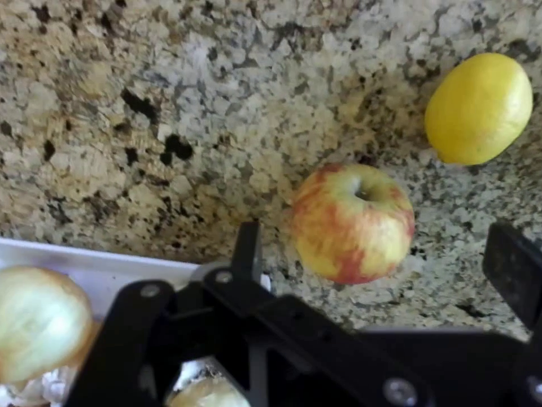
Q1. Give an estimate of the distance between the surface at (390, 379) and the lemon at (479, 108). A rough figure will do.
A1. 21 centimetres

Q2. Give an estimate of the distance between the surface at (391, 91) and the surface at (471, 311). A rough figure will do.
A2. 20 centimetres

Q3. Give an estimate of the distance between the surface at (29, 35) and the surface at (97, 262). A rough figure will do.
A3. 18 centimetres

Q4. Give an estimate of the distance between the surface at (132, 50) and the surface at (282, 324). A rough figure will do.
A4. 27 centimetres

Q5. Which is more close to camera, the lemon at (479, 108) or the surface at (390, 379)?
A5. the surface at (390, 379)

